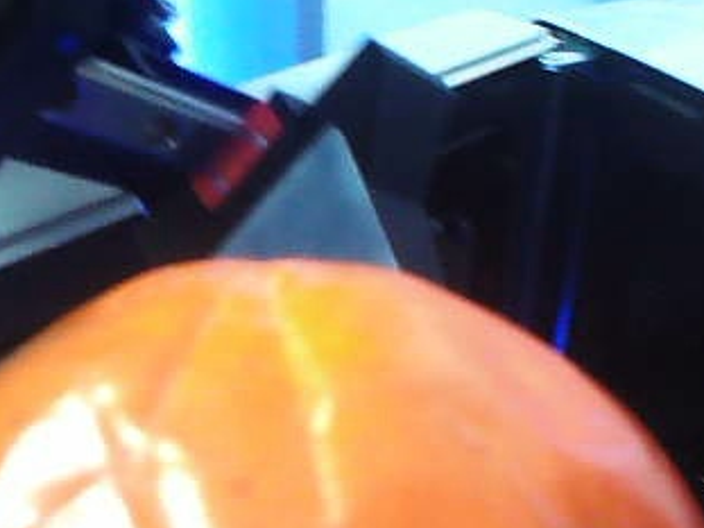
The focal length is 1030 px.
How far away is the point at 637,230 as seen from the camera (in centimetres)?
35.2

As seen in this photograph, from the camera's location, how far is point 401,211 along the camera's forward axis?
152 mm

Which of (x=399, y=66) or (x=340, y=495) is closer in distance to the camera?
(x=340, y=495)

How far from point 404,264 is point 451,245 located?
0.170 meters

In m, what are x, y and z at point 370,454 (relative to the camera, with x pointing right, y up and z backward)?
(0.001, -0.012, -0.065)

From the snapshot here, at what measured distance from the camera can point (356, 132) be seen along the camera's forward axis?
156mm

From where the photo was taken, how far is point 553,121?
0.297 m

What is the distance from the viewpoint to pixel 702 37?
28.7 centimetres

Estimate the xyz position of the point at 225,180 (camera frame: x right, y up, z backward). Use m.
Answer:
(-0.020, 0.013, -0.163)

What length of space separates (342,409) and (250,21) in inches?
15.52

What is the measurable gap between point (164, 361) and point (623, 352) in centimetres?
34.0

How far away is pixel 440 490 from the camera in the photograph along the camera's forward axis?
6.4 cm

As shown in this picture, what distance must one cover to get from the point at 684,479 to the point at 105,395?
41.1 cm

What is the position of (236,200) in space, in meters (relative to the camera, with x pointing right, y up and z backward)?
(-0.018, 0.010, -0.159)

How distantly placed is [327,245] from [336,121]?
0.019 meters

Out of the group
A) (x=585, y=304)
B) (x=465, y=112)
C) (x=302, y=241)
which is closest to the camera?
(x=302, y=241)

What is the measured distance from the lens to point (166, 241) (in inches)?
6.61

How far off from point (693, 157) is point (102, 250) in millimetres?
165

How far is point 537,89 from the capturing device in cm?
28.9

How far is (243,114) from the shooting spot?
0.166m

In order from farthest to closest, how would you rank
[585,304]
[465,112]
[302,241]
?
[585,304] → [465,112] → [302,241]

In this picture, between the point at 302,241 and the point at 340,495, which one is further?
the point at 302,241
